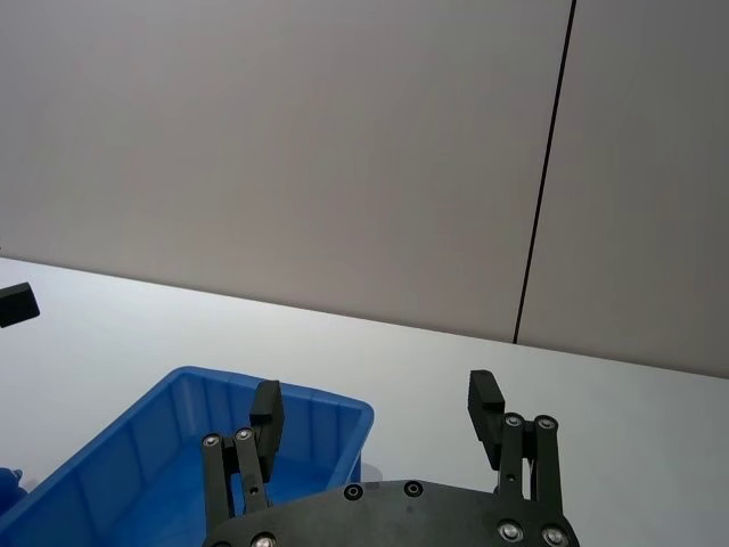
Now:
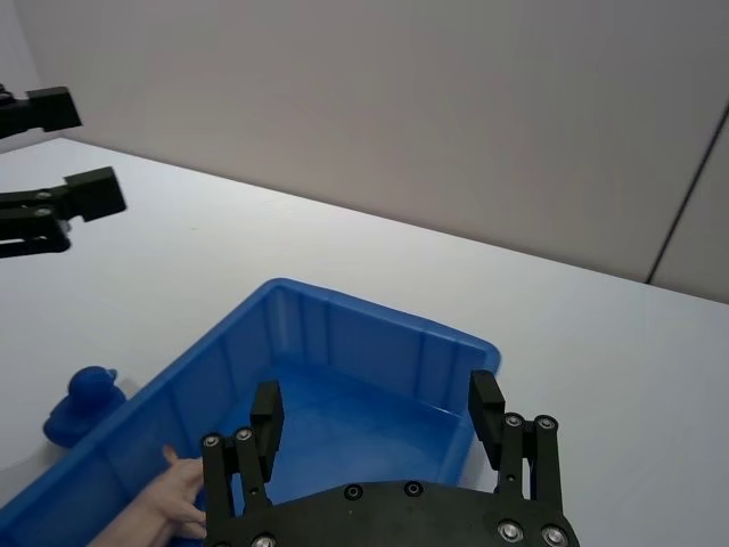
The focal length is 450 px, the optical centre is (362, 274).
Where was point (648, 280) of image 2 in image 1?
[514, 341]
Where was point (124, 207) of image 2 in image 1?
[38, 314]
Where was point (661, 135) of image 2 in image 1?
[497, 223]
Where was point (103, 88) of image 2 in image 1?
[13, 202]
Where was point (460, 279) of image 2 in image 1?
[356, 354]
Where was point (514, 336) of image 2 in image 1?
[401, 399]
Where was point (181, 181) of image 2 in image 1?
[94, 286]
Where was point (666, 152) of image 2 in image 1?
[504, 236]
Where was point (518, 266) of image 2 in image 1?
[407, 337]
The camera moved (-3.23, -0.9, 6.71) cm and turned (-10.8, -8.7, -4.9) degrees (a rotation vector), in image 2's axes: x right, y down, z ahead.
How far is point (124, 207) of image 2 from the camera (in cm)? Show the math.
Match in image 1: (38, 314)
Lens distortion: small
Without the rotation = (38, 314) rotated by (10.8, 8.7, 4.9) degrees = (132, 206)
Disparity in x = 132 − 124 = 8 px, too small to triangulate
Depth ≈ 18.9 cm
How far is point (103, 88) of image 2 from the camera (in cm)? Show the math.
Match in image 1: (13, 202)
Lens distortion: small
Without the rotation = (13, 202) rotated by (10.8, 8.7, 4.9) degrees = (107, 97)
Disparity in y = 97 − 88 = 9 px, too small to triangulate
Depth ≈ 70.8 cm
